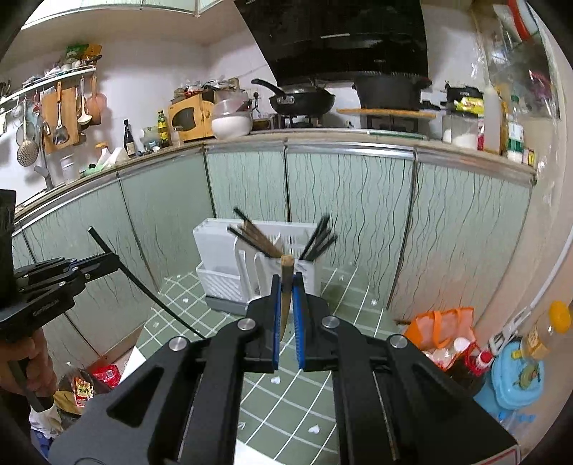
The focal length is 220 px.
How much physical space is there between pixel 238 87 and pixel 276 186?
1.042 meters

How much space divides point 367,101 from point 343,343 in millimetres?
943

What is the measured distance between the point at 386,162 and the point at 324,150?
206 millimetres

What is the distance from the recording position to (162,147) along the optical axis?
1209 mm

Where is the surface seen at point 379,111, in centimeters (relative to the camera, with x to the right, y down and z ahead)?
(35.4, -43.4, 68.1)

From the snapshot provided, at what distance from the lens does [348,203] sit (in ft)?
2.373

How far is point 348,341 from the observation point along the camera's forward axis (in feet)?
0.211

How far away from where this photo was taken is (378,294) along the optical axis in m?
0.798

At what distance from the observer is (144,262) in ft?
2.637

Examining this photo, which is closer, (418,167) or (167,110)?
(418,167)

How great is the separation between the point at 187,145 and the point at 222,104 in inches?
9.69

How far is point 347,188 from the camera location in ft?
2.302

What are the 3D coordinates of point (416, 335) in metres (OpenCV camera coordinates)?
(0.418, 0.340, 0.543)

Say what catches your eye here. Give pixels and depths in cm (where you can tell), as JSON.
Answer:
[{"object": "black chopstick", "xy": [150, 297]}, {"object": "blue container", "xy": [515, 374]}, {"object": "wooden chopstick", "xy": [285, 286]}, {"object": "yellow oven", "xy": [190, 116], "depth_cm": 113.2}, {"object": "orange bag", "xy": [441, 326], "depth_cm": 50.7}]

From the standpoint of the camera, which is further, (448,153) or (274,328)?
(448,153)

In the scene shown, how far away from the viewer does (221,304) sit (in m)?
0.434

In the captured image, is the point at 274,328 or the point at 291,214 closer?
the point at 274,328

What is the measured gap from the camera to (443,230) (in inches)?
22.02
